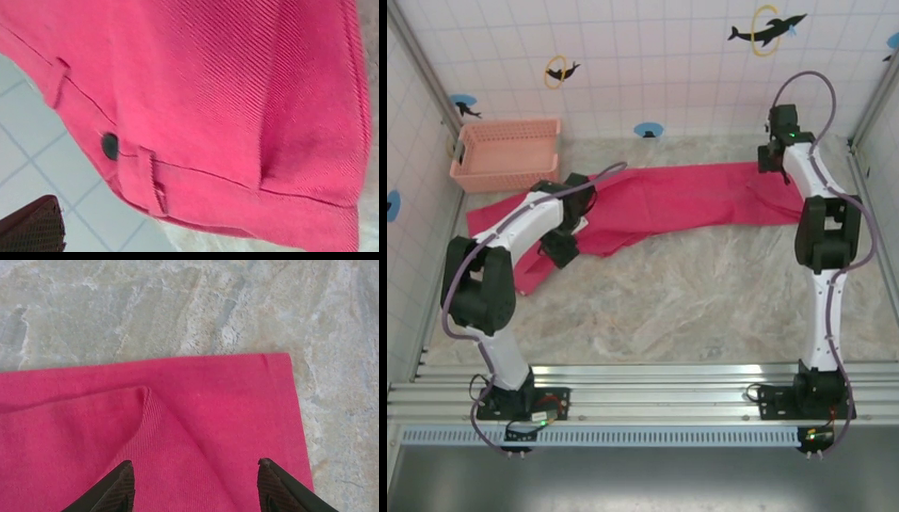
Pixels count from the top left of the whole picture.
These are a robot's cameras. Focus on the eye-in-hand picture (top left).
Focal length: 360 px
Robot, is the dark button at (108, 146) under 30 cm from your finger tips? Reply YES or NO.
YES
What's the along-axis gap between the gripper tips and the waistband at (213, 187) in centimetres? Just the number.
8.3
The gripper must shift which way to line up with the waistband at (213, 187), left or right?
left
